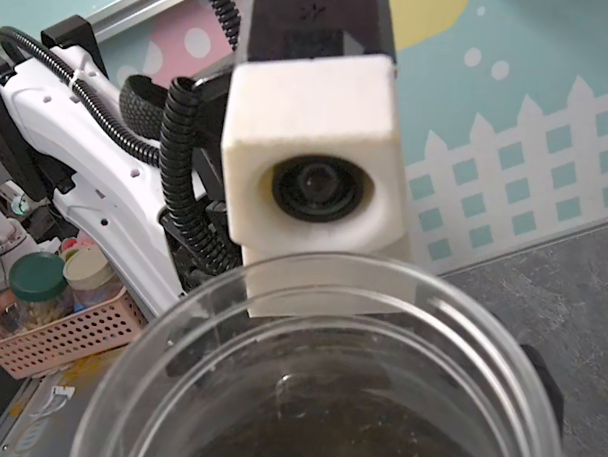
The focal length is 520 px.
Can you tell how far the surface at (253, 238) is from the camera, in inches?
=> 4.2 in
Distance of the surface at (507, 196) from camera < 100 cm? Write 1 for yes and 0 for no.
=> 1
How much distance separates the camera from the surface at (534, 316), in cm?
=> 56.8 cm
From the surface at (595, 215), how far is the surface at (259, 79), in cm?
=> 75.5 cm
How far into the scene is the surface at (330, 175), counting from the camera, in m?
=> 0.101 m
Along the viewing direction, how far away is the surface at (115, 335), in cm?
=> 83.5 cm
